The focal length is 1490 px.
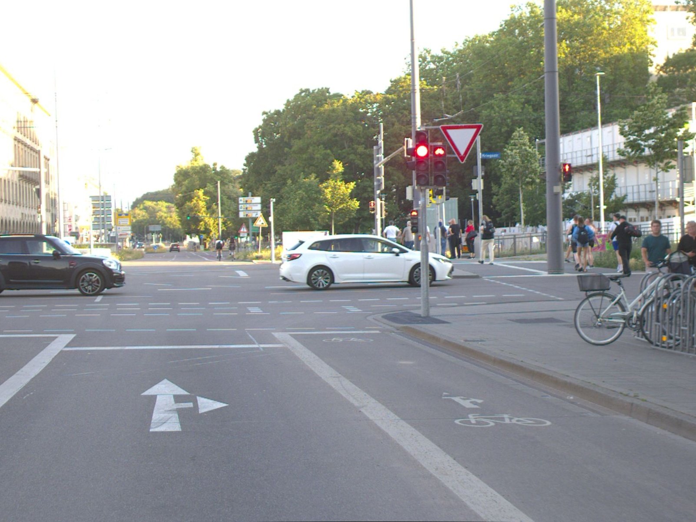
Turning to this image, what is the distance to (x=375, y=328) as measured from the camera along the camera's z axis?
1054 inches

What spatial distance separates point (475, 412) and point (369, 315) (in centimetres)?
1671

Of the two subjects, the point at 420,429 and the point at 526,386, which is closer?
the point at 420,429

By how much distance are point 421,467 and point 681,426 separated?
8.89 ft

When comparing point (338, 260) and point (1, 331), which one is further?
point (338, 260)

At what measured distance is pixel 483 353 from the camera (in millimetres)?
19822

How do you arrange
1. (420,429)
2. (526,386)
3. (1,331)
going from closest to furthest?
(420,429)
(526,386)
(1,331)

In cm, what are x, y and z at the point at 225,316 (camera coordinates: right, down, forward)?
(-245, 110, 2994)

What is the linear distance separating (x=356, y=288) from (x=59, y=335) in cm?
1554

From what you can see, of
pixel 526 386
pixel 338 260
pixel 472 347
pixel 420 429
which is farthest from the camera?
pixel 338 260

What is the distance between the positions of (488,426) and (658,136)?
39854 millimetres

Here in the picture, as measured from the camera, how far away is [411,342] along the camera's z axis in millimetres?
22661

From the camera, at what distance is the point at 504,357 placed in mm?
18504

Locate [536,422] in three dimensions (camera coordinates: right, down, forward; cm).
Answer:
(159, 135, 1256)

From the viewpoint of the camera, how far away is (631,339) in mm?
19910

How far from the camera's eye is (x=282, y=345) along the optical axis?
22378 millimetres

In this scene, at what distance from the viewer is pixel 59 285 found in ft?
126

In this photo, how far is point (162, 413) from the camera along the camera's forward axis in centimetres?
1335

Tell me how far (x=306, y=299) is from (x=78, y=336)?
11.7m

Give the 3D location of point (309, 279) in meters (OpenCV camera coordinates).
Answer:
(-1.00, 0.48, 39.15)

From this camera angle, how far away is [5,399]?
14674 millimetres

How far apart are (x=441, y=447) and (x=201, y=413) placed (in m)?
2.99

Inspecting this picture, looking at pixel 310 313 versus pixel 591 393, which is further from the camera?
pixel 310 313
